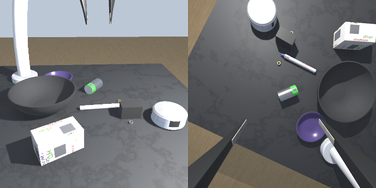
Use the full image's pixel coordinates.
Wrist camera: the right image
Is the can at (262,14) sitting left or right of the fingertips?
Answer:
To bring the tool in line with the can at (262,14), nudge it left.
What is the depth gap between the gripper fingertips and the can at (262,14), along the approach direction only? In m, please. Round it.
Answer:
The approach depth from the fingertips to the can at (262,14) is about 0.21 m.
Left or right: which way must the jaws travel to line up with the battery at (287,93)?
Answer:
Compared with the jaws, the battery at (287,93) is off to the right.
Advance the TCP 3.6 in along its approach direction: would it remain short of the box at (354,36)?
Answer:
yes
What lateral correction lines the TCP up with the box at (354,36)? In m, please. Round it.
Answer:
Seen from the wrist camera, the box at (354,36) is offset from the fingertips by 0.20 m to the right.
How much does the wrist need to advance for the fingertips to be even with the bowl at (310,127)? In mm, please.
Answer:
For the fingertips to be even with the bowl at (310,127), the arm must advance 182 mm.
